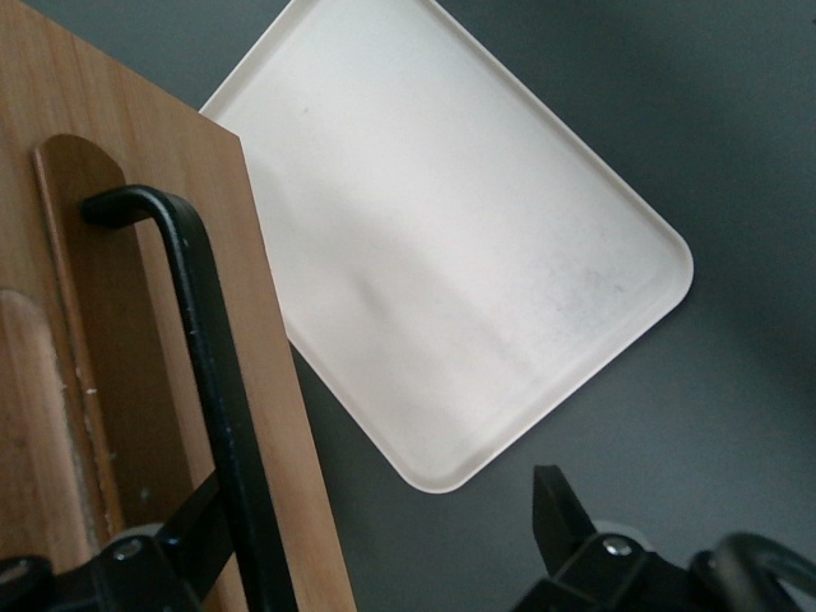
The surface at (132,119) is 23.2 cm above the work surface.
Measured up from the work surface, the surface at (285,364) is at 17.5 cm.
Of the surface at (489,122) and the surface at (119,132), the surface at (489,122) is lower.
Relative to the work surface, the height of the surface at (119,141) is 24.1 cm.
